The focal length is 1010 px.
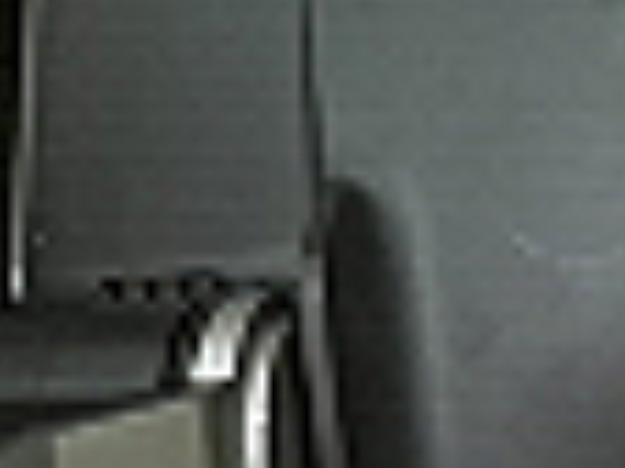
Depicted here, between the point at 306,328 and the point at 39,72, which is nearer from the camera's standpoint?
the point at 306,328

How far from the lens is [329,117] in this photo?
1.469 ft

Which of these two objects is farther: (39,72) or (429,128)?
(39,72)

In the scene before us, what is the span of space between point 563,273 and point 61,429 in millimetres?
212

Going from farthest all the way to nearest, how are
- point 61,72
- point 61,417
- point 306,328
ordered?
point 61,72 → point 306,328 → point 61,417

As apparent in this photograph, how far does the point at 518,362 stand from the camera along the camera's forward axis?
420 mm

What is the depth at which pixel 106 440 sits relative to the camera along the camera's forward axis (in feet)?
1.032

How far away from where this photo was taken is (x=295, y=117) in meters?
0.486

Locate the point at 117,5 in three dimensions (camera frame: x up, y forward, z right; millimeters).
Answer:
(123, 526, -105)

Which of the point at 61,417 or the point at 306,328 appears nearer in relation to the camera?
the point at 61,417

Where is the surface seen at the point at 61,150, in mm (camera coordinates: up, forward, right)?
(45, 533, -136)

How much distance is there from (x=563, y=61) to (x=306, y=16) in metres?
0.126

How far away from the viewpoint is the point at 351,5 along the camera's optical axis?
1.471 feet

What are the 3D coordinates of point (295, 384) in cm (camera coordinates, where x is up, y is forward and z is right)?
(-5.6, 39.2, -0.7)

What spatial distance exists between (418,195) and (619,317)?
3.53 inches

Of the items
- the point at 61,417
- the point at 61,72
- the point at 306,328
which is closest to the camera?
the point at 61,417

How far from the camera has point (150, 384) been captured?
1.216ft

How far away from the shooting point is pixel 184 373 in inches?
14.54

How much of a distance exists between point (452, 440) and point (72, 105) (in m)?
0.262

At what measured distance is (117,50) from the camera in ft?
1.724

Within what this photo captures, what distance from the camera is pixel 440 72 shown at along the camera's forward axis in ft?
1.427

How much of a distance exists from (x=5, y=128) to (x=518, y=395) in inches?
11.58

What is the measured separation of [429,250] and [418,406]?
0.208 ft
